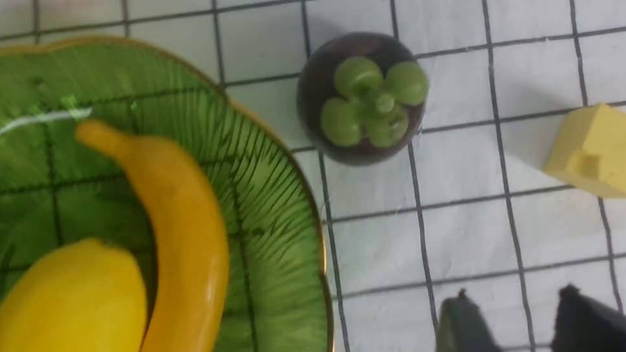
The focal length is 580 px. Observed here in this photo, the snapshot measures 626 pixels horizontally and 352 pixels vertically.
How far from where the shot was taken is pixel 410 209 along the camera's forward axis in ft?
1.032

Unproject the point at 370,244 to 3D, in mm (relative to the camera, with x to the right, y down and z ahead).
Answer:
(31, 37, 313)

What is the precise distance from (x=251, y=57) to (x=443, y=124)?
0.358 feet

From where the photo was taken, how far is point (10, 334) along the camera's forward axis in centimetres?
23.3

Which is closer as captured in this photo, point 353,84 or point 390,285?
point 353,84

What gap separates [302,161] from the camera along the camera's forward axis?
314mm

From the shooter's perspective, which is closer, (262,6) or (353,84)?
(353,84)

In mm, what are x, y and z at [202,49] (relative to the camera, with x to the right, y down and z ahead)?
(-59, -68, 316)

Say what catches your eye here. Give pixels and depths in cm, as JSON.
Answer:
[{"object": "mangosteen", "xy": [361, 98], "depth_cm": 25.7}]

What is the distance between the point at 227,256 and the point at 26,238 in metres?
0.115

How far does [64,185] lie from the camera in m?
0.299

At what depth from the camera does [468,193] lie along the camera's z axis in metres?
0.316

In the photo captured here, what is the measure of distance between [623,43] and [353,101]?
163mm

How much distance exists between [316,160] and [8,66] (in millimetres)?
157

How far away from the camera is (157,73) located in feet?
0.927

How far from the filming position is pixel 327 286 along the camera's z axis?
0.910 feet

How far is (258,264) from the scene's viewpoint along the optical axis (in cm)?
30.2
